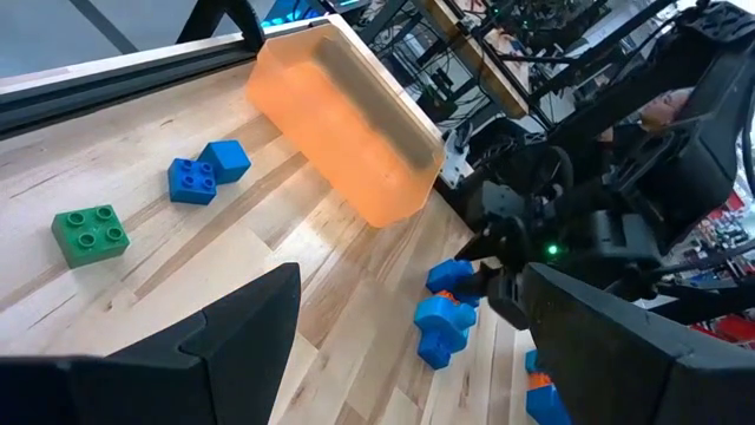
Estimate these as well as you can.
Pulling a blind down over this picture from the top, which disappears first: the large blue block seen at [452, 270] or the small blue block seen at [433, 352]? the large blue block
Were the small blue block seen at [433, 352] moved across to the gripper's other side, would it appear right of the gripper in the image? no
